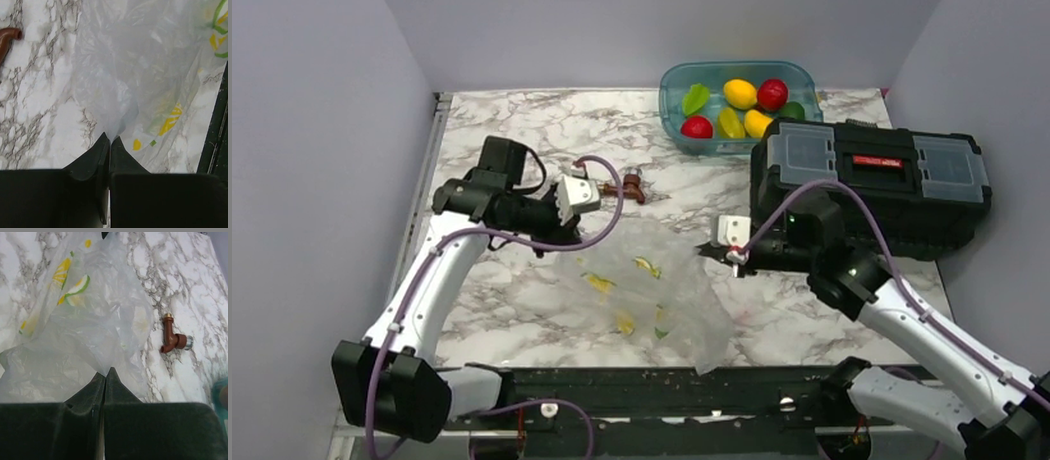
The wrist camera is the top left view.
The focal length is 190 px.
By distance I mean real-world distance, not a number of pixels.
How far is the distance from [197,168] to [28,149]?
1.002 feet

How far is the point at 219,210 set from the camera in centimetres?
2.8

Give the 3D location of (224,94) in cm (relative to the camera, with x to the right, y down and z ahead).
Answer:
(19.9, -3.5, 32.9)

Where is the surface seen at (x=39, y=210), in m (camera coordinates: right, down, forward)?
(-0.012, 0.015, 0.029)

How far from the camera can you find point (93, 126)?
1.077ft

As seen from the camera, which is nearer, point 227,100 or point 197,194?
point 197,194

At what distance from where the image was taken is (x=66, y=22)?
32.6 centimetres

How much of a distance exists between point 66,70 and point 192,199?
0.326 meters

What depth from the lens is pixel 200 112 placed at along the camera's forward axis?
1.071ft

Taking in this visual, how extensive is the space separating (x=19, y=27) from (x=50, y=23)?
0.054 metres

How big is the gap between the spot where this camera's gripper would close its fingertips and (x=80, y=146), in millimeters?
192

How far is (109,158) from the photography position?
99mm

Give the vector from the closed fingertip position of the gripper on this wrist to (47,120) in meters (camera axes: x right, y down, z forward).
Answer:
(-0.113, -0.010, 0.180)

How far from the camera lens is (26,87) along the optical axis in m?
0.328

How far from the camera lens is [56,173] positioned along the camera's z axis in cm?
3.4

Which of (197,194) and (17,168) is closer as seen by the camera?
(197,194)

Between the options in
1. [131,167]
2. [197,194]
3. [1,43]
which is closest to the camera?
[197,194]

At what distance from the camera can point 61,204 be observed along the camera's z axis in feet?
0.120

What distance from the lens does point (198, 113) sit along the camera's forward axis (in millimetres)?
327

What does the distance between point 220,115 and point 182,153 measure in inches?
3.84

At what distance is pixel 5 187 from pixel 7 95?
1.131 ft

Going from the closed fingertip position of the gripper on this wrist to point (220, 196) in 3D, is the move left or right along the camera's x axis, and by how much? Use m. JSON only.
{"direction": "right", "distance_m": 0.021}

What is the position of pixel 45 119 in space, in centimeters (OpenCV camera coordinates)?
(-12.1, 0.9, 32.9)

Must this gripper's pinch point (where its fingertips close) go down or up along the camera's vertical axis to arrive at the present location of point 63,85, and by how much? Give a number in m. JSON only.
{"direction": "up", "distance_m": 0.071}

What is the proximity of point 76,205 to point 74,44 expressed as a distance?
12.52 inches

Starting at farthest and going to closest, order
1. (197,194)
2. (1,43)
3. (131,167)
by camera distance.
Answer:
(1,43) > (131,167) > (197,194)

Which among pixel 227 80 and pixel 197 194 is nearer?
pixel 197 194
